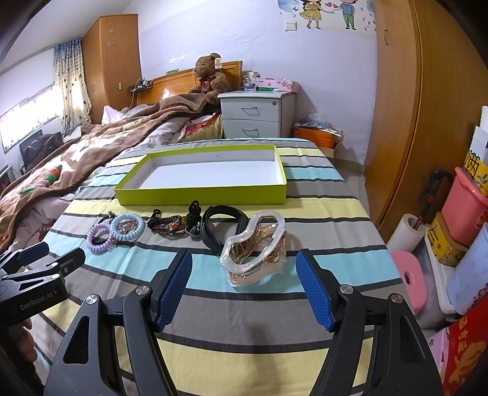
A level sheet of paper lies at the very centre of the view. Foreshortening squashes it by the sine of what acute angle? 37 degrees
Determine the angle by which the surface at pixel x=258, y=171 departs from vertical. 89 degrees
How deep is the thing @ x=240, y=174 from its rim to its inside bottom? 3.1 cm
